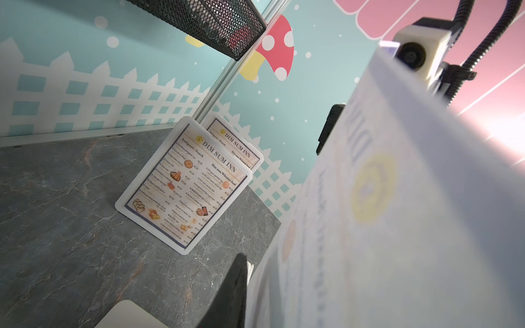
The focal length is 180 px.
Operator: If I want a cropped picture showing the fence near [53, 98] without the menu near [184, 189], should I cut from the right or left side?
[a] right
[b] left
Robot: a
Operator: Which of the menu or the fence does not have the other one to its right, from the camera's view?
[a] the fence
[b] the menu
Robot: b
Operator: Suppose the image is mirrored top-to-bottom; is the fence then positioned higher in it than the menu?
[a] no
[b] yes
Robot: a
